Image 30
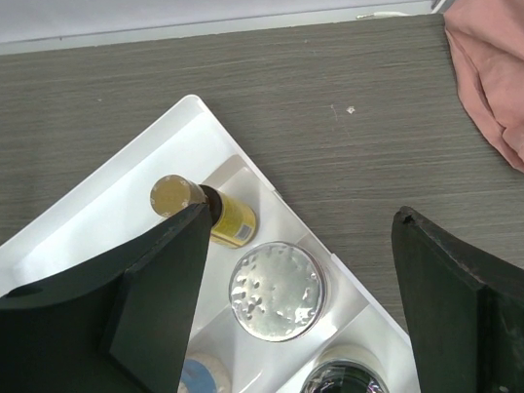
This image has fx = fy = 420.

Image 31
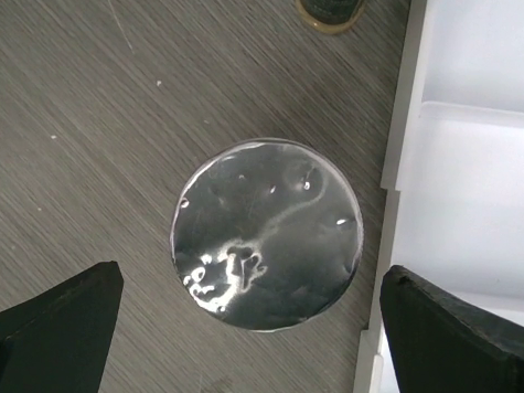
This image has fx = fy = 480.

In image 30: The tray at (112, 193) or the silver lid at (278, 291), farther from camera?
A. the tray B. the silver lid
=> A
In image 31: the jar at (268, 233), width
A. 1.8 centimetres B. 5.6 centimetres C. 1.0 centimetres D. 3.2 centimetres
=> B
